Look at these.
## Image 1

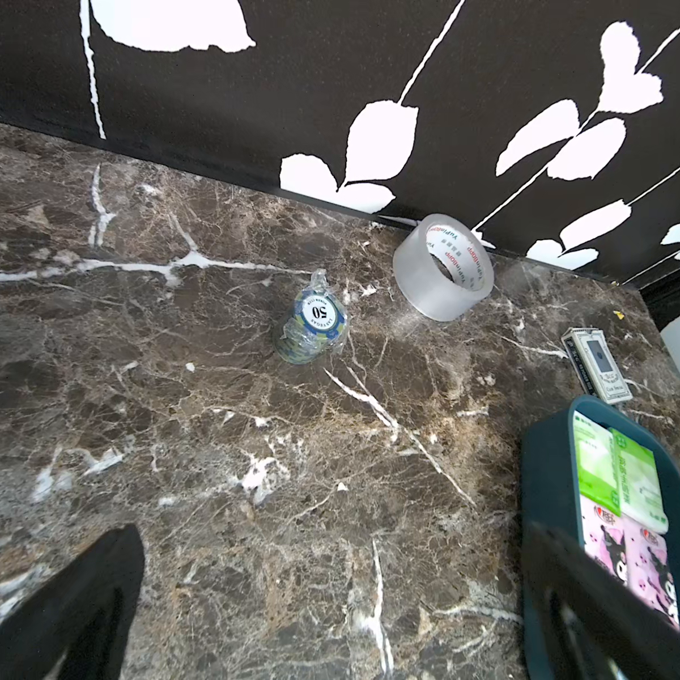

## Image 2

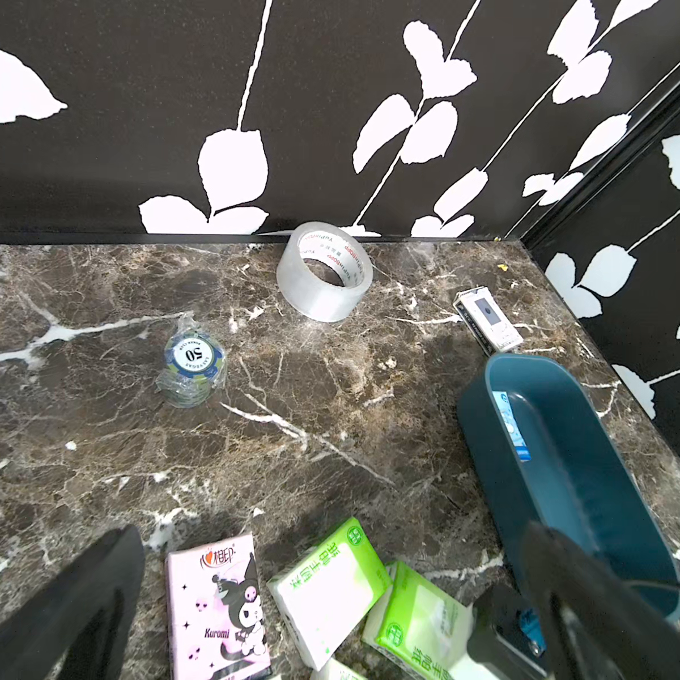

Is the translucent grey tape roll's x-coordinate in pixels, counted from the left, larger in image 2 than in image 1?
no
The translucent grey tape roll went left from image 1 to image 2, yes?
yes
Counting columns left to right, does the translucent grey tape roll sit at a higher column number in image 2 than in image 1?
no
